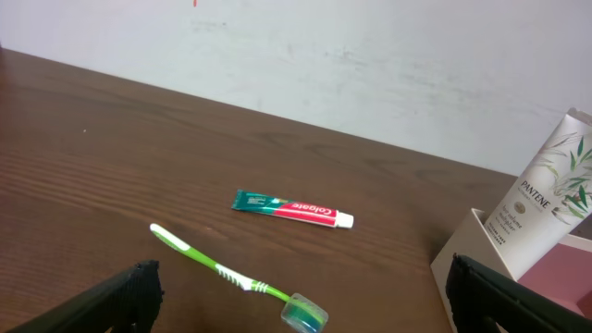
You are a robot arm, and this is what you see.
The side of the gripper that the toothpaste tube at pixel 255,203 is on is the left.
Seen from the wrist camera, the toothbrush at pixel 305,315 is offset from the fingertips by 7 millimetres right.
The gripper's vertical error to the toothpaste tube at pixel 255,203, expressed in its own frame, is 126 millimetres down.
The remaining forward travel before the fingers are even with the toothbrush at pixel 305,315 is 100 millimetres.
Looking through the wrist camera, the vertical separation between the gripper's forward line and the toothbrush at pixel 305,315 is 151 millimetres down.
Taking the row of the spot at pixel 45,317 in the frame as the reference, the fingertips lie above it.
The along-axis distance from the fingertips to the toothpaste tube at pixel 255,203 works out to 235 millimetres.
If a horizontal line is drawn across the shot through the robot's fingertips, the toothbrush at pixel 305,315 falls below it.
